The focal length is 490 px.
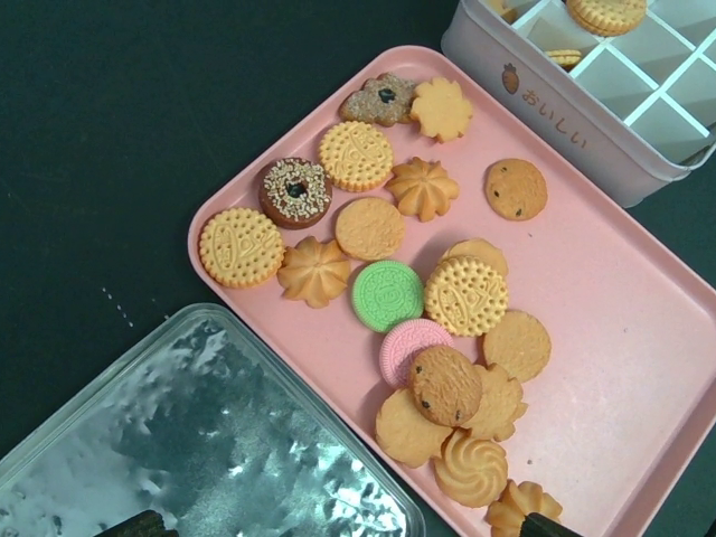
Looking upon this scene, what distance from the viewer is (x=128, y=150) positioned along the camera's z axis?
301 mm

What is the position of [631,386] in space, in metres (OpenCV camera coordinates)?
(0.166, 0.072, 0.299)

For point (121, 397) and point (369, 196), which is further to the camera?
point (369, 196)

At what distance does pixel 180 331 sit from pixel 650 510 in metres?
0.281

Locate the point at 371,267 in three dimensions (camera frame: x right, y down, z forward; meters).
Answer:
(0.008, 0.000, 0.290)

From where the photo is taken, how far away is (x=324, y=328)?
28.4 cm

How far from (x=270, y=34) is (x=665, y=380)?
34.3 centimetres

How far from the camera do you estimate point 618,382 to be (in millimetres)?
298

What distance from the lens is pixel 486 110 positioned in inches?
13.12

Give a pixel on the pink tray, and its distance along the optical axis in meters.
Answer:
[648,336], 0.309 meters

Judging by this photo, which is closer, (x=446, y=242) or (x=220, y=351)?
(x=220, y=351)

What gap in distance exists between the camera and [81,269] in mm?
278

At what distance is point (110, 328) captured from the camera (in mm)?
272

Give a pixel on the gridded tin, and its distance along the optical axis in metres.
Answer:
[580,129], 0.305 metres

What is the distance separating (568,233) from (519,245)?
0.117 ft

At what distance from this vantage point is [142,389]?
26.3cm

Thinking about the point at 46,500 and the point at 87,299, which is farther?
the point at 87,299

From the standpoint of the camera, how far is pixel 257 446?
263 mm

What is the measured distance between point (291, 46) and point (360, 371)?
8.87 inches
